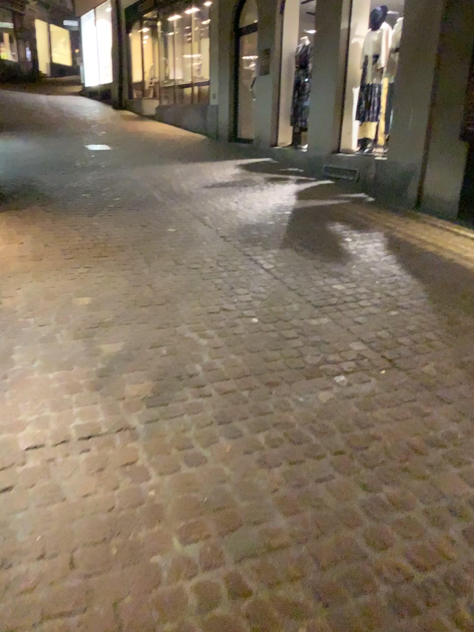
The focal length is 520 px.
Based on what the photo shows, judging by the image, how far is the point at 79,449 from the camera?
197cm

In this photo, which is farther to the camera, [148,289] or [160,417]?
[148,289]

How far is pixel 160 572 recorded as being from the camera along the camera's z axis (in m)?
1.51

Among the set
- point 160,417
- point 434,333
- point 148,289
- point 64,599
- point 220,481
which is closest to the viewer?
point 64,599

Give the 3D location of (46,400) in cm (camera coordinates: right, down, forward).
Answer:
(-81, 39, 225)

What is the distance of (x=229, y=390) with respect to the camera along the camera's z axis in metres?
2.41

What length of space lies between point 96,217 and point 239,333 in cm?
264

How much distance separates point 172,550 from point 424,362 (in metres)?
1.75

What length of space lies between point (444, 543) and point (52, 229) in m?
3.94

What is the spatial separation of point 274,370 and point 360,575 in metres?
1.18

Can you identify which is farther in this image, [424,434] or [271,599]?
[424,434]

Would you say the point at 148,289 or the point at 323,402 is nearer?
the point at 323,402

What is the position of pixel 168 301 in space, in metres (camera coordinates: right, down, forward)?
(-0.43, -0.05, 3.29)

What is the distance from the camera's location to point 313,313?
129 inches

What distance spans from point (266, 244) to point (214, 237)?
47 cm

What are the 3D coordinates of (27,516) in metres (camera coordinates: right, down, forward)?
(-0.66, 0.66, 1.66)

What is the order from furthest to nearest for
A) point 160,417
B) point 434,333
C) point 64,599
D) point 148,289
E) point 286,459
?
point 148,289 → point 434,333 → point 160,417 → point 286,459 → point 64,599

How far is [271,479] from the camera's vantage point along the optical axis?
74.3 inches

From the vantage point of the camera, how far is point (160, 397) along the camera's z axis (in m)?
2.32

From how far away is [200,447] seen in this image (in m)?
2.03

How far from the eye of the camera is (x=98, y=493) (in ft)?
5.81

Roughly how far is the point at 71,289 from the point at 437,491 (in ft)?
8.02

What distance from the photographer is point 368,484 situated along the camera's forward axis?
1905 millimetres
